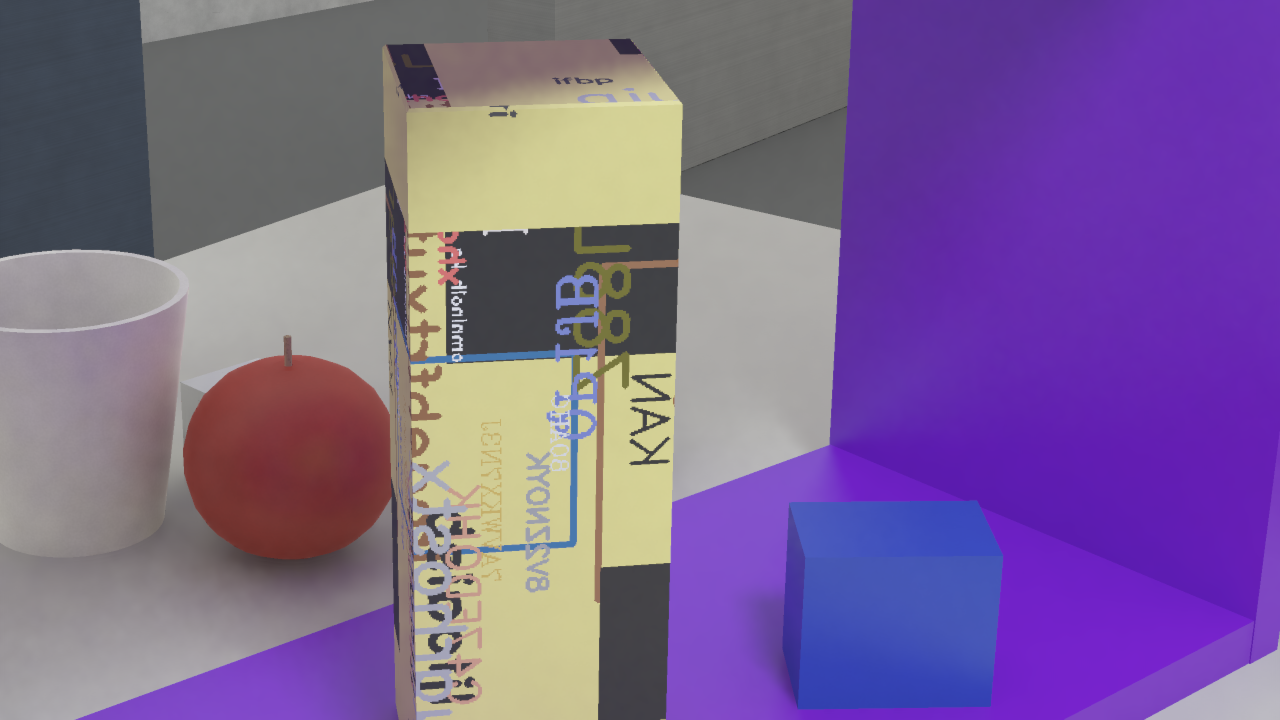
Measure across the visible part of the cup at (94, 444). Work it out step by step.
True span ≈ 10.9 cm
Endpoints: (94, 250), (94, 554)
Span in the image = 554 - 250 = 304 px
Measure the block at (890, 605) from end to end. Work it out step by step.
True span ≈ 6.2 cm
Endpoints: (784, 605), (998, 605)
Span in the image = 998 - 784 = 214 px
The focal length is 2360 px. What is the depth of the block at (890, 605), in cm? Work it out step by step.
Depth = focal length · true span / span in the image = 2360 · 6.2 / 214 = 68.4 cm
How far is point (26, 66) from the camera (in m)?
2.712
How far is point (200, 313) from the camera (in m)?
1.013
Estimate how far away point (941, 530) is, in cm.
67.4
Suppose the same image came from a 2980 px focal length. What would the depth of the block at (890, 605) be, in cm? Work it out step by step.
Depth = focal length · true span / span in the image = 2980 · 6.2 / 214 = 86.3 cm
